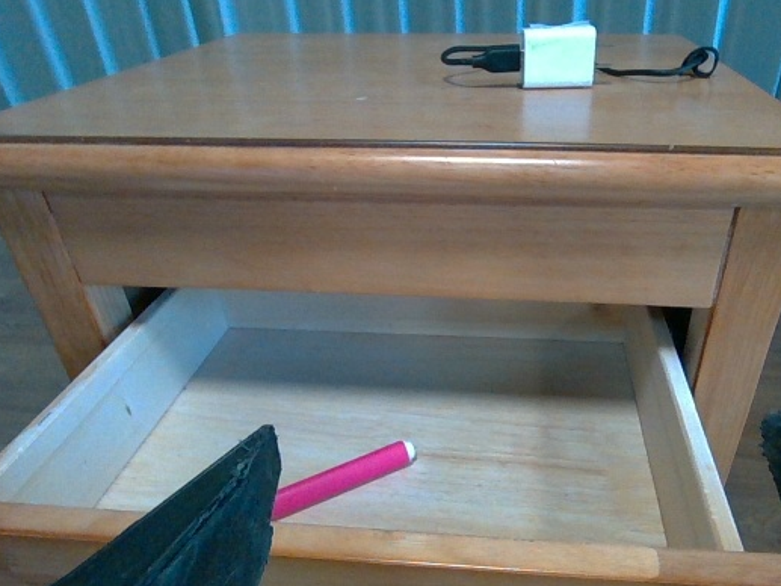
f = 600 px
Q1. Is a small rightward camera yaw a good way to centre the white charger block seen at 558,53?
A1. yes

Q2. Suppose another picture is butted against this photo's right edge. Is the drawer seen at 558,514 nearer that shared border than the opposite edge?
A2. yes

Q3. To nudge the white charger block seen at 558,53 with the gripper, which way should the gripper head, left or right, from the camera's view?
A3. right

Q4. The drawer seen at 558,514 should sit in the middle of the final image. Trimming is not allowed, only adding canvas: which side, left or right?
A4. right

